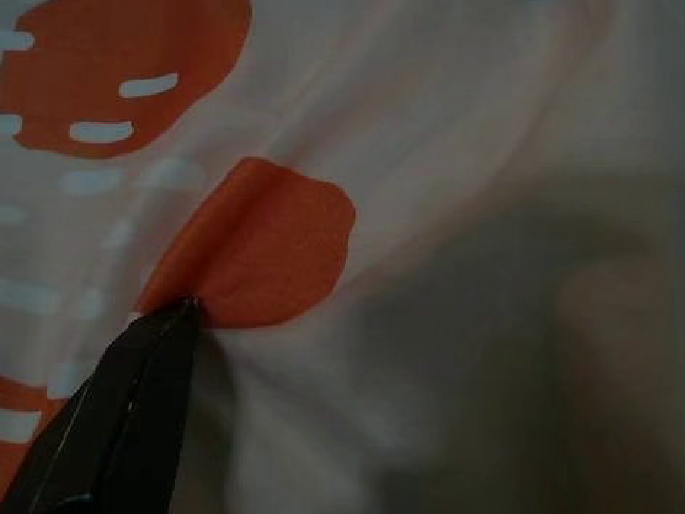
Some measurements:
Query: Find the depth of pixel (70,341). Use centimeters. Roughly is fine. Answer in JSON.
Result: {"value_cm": 11}
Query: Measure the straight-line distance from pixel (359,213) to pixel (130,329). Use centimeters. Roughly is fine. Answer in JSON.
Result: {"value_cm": 4}
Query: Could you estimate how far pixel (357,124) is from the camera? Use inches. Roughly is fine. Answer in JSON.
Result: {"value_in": 4}
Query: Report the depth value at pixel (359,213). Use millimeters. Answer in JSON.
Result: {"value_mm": 104}
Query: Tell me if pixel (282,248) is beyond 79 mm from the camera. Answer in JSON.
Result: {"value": true}
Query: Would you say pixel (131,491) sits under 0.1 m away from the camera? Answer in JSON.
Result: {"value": true}
